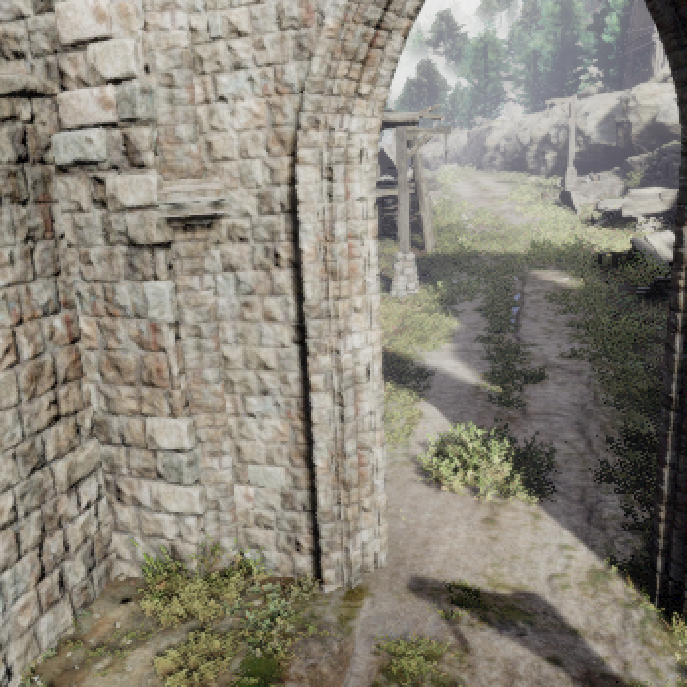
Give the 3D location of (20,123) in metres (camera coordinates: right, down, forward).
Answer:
(-3.46, -2.35, 6.46)

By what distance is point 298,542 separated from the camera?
25.7 ft

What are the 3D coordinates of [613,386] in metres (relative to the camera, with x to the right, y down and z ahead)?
(4.94, 0.81, 12.17)

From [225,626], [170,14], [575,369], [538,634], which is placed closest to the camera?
[170,14]

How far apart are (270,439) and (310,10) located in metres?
4.69

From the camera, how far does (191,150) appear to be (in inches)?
266

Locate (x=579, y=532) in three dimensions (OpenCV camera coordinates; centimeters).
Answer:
(298, 242, 834)

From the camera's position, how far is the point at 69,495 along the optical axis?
7313mm

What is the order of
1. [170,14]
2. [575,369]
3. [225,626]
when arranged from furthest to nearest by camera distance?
[575,369] → [225,626] → [170,14]

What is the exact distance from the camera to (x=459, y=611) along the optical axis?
7.08 meters

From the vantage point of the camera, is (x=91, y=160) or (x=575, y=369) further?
(x=575, y=369)

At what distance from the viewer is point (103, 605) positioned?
7.72 m

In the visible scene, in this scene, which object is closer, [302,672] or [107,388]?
[302,672]

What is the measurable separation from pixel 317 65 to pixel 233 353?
3267 millimetres

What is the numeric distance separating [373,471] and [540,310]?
10.4 metres

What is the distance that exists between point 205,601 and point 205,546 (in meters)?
0.70

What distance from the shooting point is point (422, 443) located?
10643mm

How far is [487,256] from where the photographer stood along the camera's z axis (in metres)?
22.2

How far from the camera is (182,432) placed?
7303mm

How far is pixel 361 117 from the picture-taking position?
6481mm

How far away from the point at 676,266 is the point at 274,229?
3999mm

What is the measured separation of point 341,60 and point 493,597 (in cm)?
604

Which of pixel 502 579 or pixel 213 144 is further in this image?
pixel 502 579
